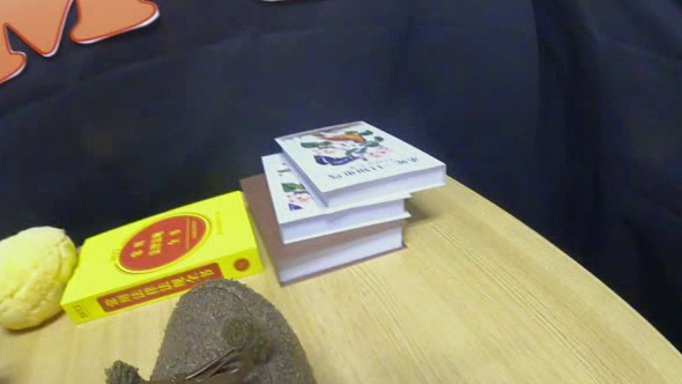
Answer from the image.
what is distance between the yellow book at (164, 258) and the wooden table at (505, 379)
A. 0.26 metres
B. 0.40 metres
B
If you measured from the camera, would the brown fuzzy shoe at (228, 368) or the yellow bun-shaped toy at (24, 278) be closer?
A. the brown fuzzy shoe
B. the yellow bun-shaped toy
A
is the yellow book at (164, 258) closer than 0.2 metres to the camera
A. No
B. Yes
A
What's farther from the viewpoint: the spot at pixel (175, 161) or the wooden table at (505, 379)?
A. the spot at pixel (175, 161)
B. the wooden table at (505, 379)
A
How far does the spot at pixel (484, 208) lie from the point of view of this shot?
A. 0.54 metres
B. 1.08 metres
A
Estimate depth: the spot at pixel (9, 333).
A. 0.35 metres
B. 0.56 metres
C. 0.90 metres
D. 0.22 metres
A
What's the depth of the spot at pixel (577, 146) in this frame?
A. 0.43 metres
B. 0.70 metres
B
Relative to the spot at pixel (568, 333), how far back does the spot at pixel (477, 50) sit?
A. 0.42 metres
B. 0.90 metres
A
